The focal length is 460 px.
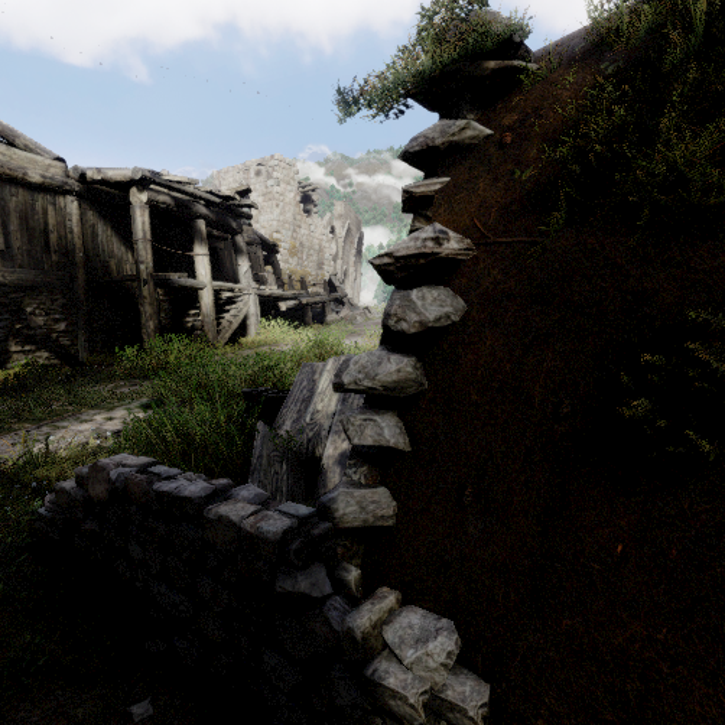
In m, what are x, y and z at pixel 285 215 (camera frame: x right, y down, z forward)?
(-4.91, -9.27, 28.53)

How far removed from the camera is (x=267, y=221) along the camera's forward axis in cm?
2813

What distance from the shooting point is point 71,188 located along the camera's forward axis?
1163 centimetres

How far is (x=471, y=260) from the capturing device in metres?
1.88

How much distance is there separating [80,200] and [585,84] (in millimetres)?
13736

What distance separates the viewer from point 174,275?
37.6ft

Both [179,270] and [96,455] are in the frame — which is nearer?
[96,455]

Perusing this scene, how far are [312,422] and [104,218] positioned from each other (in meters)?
11.4

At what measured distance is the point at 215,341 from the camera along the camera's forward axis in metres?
12.7

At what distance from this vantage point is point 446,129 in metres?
1.90

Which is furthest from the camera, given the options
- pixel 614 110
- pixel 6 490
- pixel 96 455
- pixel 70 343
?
pixel 70 343

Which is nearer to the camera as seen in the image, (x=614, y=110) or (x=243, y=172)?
(x=614, y=110)

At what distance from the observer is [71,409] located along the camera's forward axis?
22.7 feet

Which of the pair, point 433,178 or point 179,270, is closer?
point 433,178

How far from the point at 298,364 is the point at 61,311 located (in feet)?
21.5

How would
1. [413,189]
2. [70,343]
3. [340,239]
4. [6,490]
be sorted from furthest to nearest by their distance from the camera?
1. [340,239]
2. [70,343]
3. [6,490]
4. [413,189]

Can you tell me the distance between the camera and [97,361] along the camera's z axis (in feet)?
36.9

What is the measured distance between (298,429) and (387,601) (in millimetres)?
3257

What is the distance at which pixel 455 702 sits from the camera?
57.2 inches

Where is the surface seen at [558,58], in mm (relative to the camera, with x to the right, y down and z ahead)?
(853, -1332, 1984)

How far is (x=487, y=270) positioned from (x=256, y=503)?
1.38 meters

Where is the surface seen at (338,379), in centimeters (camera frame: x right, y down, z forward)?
(-10, 7, 194)

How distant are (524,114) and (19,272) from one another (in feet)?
39.8
